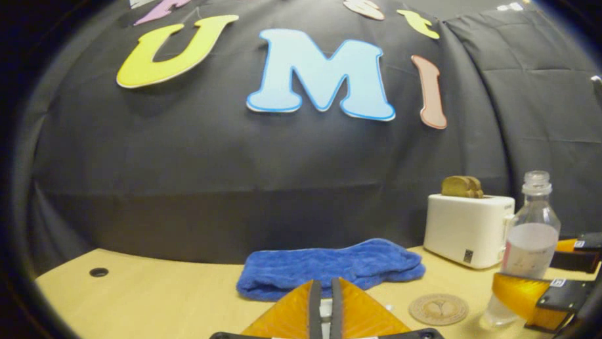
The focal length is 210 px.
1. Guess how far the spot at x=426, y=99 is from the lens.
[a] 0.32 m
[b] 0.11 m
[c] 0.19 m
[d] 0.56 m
d
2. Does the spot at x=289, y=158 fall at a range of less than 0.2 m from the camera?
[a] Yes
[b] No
b
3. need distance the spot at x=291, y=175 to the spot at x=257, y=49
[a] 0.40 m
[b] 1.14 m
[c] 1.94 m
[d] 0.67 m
a
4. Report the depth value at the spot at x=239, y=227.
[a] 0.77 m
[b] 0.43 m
b
